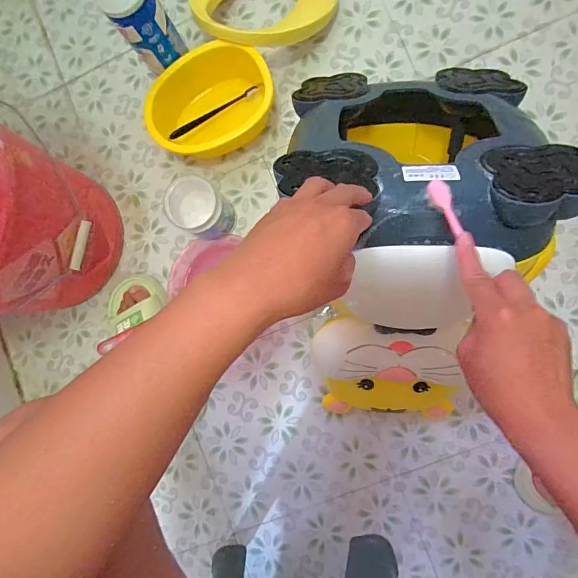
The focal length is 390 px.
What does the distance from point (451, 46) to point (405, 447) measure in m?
0.688

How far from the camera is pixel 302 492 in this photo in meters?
0.680

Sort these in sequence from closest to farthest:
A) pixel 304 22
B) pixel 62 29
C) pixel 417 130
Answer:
pixel 417 130 → pixel 304 22 → pixel 62 29

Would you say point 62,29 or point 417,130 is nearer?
point 417,130

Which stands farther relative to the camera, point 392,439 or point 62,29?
point 62,29

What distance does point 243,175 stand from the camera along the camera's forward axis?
2.356ft

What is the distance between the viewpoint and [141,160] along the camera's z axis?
2.398ft

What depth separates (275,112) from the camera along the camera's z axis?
70.6 centimetres

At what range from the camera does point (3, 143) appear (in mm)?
441

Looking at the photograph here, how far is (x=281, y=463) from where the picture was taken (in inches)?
26.99

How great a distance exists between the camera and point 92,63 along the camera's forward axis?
75.7 cm

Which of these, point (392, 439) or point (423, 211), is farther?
point (392, 439)

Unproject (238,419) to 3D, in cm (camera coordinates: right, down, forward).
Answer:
(-9.0, 23.1, 69.8)

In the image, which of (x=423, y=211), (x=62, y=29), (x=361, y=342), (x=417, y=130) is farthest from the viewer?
(x=62, y=29)

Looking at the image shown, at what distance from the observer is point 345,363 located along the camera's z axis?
54.3 centimetres

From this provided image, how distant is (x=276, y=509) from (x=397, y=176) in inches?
23.48

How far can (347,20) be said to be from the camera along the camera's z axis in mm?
697

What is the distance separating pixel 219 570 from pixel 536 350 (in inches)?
27.33

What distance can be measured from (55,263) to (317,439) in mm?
500

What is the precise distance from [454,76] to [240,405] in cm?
60.6

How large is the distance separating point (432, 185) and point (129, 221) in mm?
575

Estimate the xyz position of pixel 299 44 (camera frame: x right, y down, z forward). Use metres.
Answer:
(0.018, -0.430, 0.691)

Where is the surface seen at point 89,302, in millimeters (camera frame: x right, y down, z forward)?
(-373, 25, 733)
